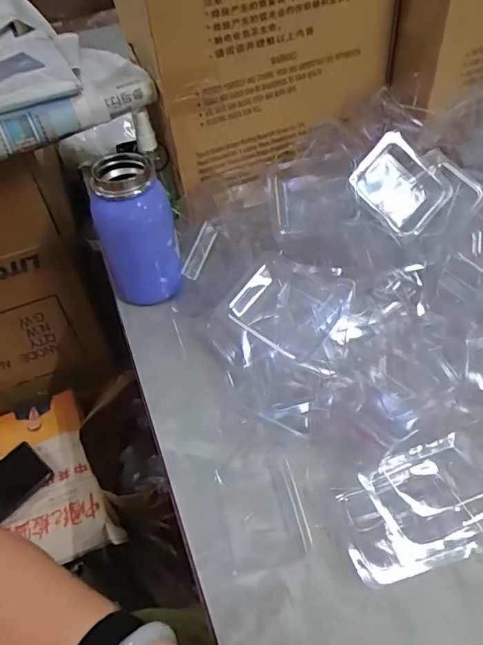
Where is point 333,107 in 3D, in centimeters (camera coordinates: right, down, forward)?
(11.2, -26.2, 59.1)

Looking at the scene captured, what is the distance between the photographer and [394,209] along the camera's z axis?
1.632 feet

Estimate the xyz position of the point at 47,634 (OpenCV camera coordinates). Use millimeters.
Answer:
(-125, 202, 314)

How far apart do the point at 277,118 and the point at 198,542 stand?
46.4 centimetres

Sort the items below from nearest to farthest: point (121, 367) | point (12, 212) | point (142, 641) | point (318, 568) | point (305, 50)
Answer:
point (142, 641) → point (318, 568) → point (305, 50) → point (12, 212) → point (121, 367)

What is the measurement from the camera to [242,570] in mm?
339

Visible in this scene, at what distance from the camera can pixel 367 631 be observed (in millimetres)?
304

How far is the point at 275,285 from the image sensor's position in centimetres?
42.4

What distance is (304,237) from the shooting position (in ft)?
1.580

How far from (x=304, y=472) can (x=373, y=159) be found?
12.53 inches

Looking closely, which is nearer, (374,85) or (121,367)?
(374,85)

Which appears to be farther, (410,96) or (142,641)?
(410,96)

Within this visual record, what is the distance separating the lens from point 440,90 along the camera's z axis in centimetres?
56.7

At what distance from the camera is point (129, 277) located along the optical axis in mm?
515

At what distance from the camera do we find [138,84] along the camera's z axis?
0.511 metres

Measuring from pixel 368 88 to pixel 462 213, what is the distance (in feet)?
0.705

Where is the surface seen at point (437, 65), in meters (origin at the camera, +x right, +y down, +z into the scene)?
(0.216, -0.283, 0.536)

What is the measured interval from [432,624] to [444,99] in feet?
1.787

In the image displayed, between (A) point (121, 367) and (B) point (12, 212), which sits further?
(A) point (121, 367)

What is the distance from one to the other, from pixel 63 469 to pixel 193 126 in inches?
19.74

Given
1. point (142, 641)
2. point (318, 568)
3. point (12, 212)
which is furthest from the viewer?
point (12, 212)

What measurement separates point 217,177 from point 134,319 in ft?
0.678

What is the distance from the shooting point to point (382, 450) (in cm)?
39.8
